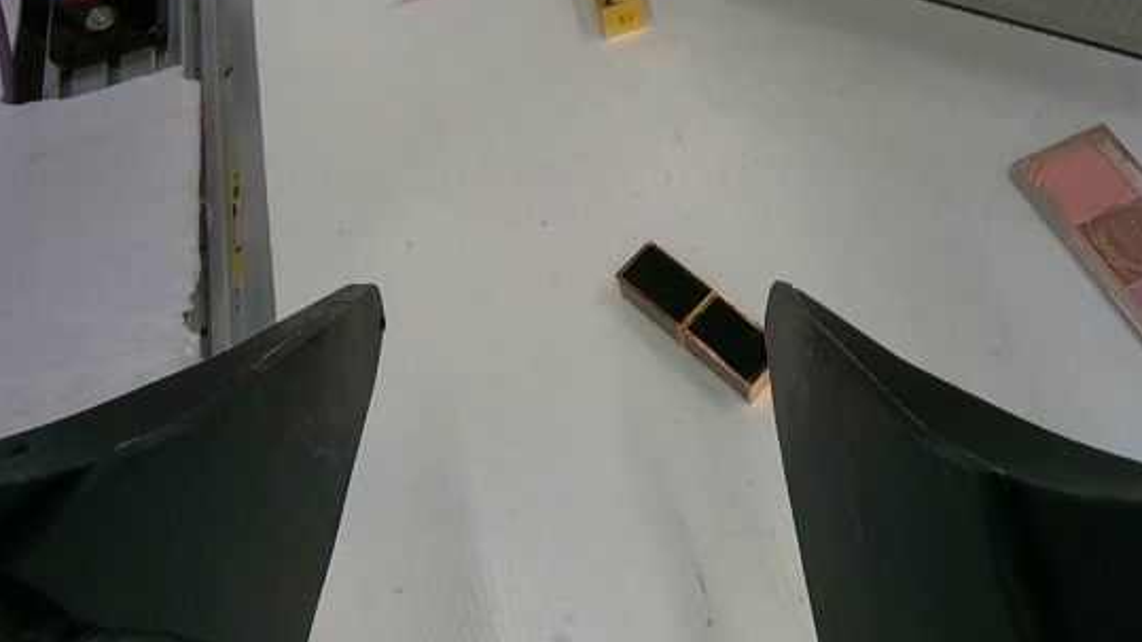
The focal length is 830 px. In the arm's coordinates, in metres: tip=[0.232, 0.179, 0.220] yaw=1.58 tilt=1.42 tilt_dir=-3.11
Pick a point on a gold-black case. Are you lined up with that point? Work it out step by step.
Gold-black case: at (691, 316)
Spot straight below the gripper: (651, 523)
Gap right in the picture: about 0.020 m
Gap up in the picture: about 0.076 m
Picture right, in the arm's axes = (cos(yaw), sin(yaw)) = (cos(1.58), sin(1.58)) = (-0.009, 1.000)
Picture up, in the arm's axes = (-sin(yaw), cos(yaw)) = (-1.000, -0.009)
Move = gap right * picture right + gap up * picture up = 0.020 * (-0.009, 1.000) + 0.076 * (-1.000, -0.009) = (-0.076, 0.019) m
Target = tip + move = (0.232, 0.179) + (-0.076, 0.019) = (0.156, 0.198) m
Distance to move = sqrt((-0.076)^2 + 0.019^2) = 0.078 m
Lined up (within 0.02 m)? 0.078 >= 0.02, so no
